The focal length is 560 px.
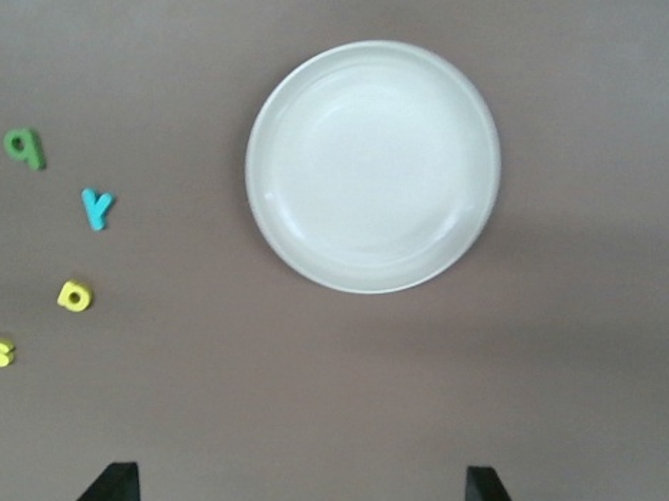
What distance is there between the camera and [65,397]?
529 mm

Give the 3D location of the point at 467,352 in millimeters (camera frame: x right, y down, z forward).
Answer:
(124, 95, 509)

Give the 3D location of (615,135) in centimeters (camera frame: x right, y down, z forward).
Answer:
(23.2, -9.5, 45.5)

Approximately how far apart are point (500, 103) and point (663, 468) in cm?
40.3

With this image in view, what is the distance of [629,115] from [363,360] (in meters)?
0.31

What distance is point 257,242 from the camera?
48.4cm

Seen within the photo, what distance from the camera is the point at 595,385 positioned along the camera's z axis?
1.693ft

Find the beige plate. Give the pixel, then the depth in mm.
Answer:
(371,168), 460 mm

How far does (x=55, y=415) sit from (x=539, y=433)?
47.4 centimetres

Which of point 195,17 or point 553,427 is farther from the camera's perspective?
point 553,427

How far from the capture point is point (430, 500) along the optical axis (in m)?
0.55

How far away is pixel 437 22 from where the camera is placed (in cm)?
43.5

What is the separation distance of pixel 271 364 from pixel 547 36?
1.193 feet

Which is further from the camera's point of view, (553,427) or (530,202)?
(553,427)

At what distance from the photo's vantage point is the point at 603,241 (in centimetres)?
47.9

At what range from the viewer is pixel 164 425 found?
536mm

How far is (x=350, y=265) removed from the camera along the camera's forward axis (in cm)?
47.8

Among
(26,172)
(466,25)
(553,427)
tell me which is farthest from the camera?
(553,427)
